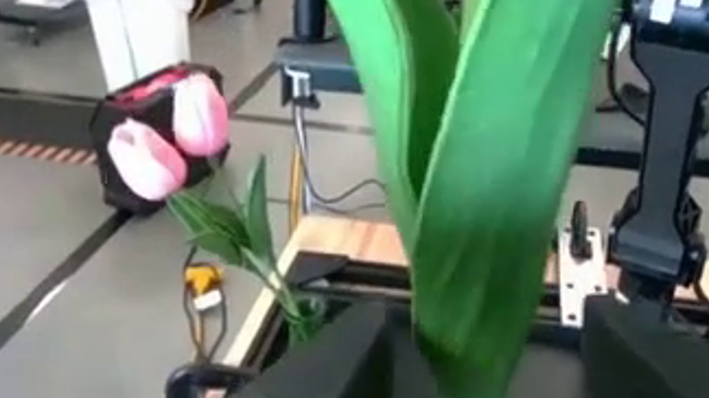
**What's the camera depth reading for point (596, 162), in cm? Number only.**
96

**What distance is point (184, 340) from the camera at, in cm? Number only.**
196

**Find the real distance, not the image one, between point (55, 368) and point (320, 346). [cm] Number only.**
198

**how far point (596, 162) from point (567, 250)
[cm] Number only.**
21

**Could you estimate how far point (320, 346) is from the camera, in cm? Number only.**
8

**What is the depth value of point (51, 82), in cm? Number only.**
345

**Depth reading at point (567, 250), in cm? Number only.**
80

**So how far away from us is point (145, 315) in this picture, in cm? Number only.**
204

